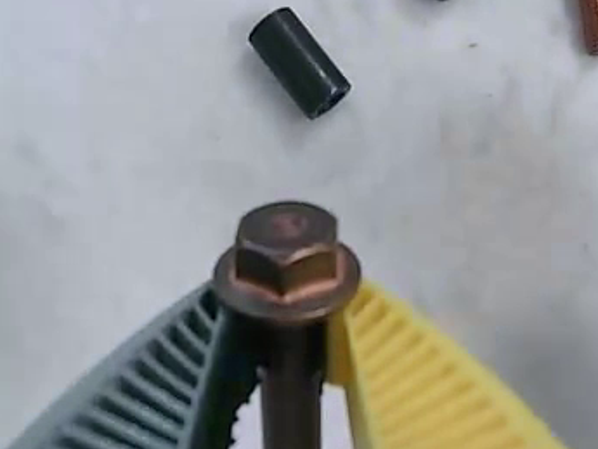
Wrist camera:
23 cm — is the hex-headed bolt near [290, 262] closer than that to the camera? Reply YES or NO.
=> YES
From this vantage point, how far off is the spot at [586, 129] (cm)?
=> 25.7 cm from the camera.
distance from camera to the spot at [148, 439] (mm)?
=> 94 mm from the camera.
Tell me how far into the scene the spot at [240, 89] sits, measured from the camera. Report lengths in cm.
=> That's 26.5 cm.
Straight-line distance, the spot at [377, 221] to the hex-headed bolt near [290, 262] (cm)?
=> About 14.7 cm apart.
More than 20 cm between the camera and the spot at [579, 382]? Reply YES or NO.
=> YES
